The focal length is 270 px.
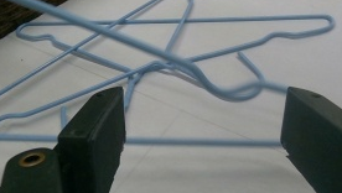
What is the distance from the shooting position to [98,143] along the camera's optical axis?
0.071 m

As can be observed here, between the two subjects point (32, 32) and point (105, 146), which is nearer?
point (105, 146)

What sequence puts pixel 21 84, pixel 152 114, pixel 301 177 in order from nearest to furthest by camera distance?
1. pixel 301 177
2. pixel 152 114
3. pixel 21 84

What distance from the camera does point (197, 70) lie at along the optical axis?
252 millimetres

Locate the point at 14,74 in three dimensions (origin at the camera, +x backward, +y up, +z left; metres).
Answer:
(-0.299, 0.024, 0.172)

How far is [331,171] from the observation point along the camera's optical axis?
74 millimetres

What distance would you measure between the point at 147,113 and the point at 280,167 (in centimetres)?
11.2

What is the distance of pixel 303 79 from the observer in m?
0.233

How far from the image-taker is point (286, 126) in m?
0.096

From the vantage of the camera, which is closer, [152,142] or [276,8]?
[152,142]

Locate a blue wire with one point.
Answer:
[196,143]

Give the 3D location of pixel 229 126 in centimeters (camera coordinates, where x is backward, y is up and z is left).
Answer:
(-20.9, -2.4, -4.6)

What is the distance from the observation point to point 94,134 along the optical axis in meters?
0.070

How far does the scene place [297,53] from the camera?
0.846ft

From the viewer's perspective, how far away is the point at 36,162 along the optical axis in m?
0.065

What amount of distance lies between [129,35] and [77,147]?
0.270 metres

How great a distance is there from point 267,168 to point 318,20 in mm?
200

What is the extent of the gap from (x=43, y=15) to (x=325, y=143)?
1.363ft
